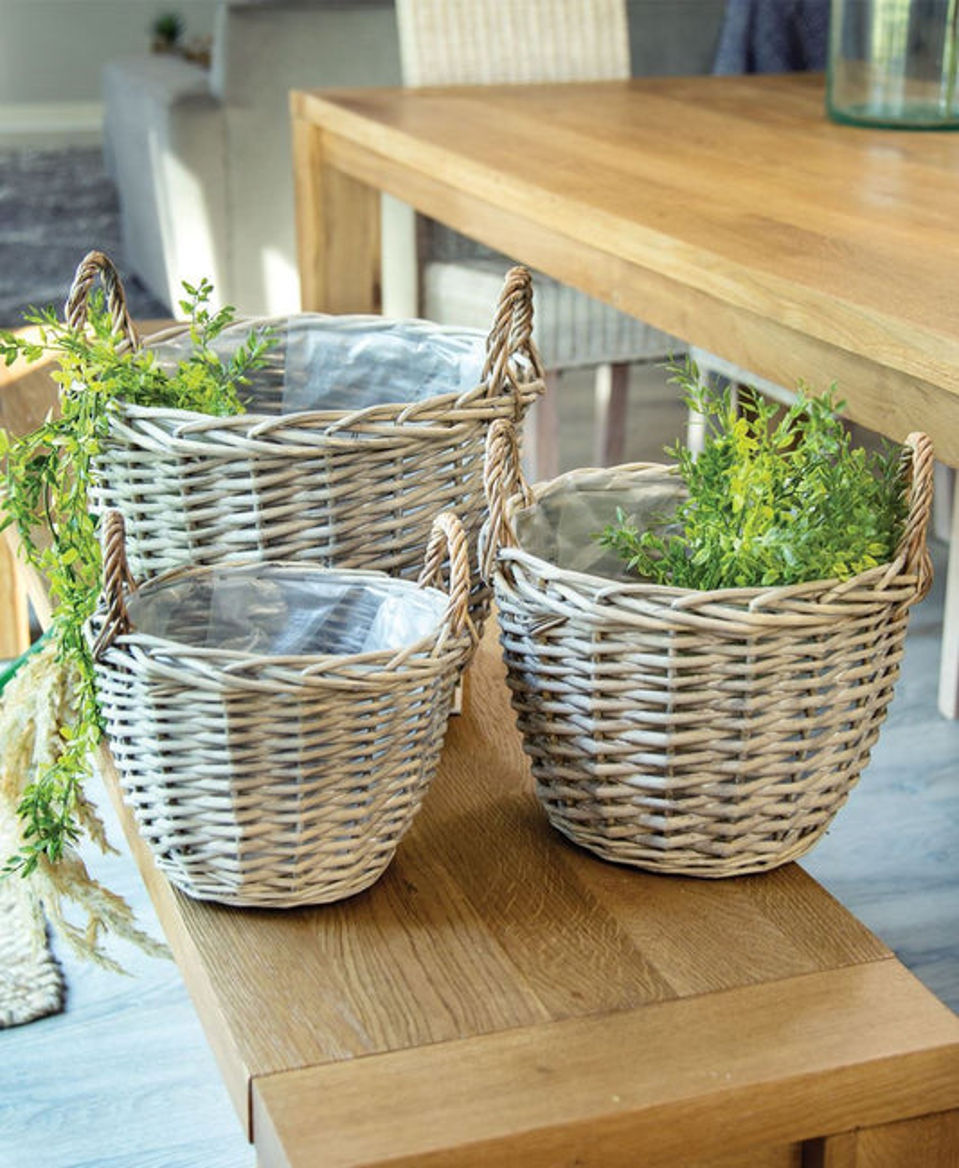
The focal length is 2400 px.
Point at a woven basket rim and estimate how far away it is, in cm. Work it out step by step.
Pixel: (693, 596)
Opposite edges: (510, 524), (923, 592)
Apparent size = sqrt((923 - 510)**2 + (592 - 524)**2) = 419 px
Actual size ~ 28.6 cm
Depth = focal length * actual size / apparent size = 2400 * 28.6 / 419 = 163.8 cm
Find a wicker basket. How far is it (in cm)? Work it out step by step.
Pixel: (308, 458)
Opposite edges: (96, 479), (524, 414)
Apparent size = sqrt((524 - 96)**2 + (479 - 414)**2) = 433 px
Actual size ~ 33.0 cm
Depth = focal length * actual size / apparent size = 2400 * 33.0 / 433 = 182.9 cm
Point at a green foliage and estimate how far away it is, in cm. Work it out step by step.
Pixel: (767, 499)
Opposite edges: (598, 535), (896, 474)
Apparent size = sqrt((896 - 598)**2 + (535 - 474)**2) = 304 px
Actual size ~ 21.8 cm
Depth = focal length * actual size / apparent size = 2400 * 21.8 / 304 = 172.1 cm
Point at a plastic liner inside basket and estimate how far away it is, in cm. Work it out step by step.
Pixel: (349, 360)
Opposite edges: (159, 357), (483, 360)
Apparent size = sqrt((483 - 159)**2 + (360 - 357)**2) = 324 px
Actual size ~ 28.8 cm
Depth = focal length * actual size / apparent size = 2400 * 28.8 / 324 = 213.3 cm
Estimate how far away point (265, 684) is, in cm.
158.6
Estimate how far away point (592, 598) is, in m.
1.662
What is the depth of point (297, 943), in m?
1.686
